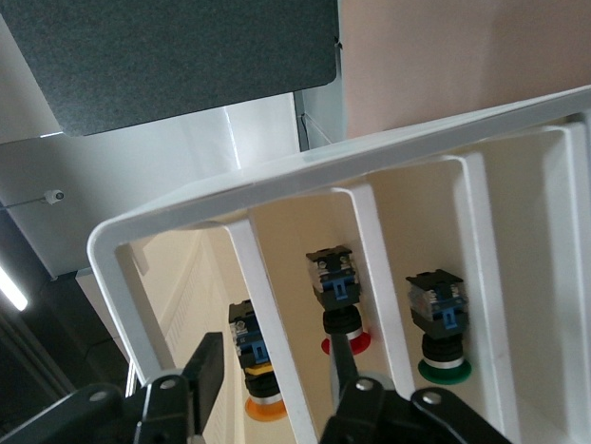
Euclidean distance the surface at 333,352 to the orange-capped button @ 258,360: 108 millimeters
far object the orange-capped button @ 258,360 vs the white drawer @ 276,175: The orange-capped button
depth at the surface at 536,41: 252 millimeters
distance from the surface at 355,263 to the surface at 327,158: 105 millimeters
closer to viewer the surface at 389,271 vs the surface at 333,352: The surface at 333,352
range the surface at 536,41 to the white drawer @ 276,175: 215 millimeters
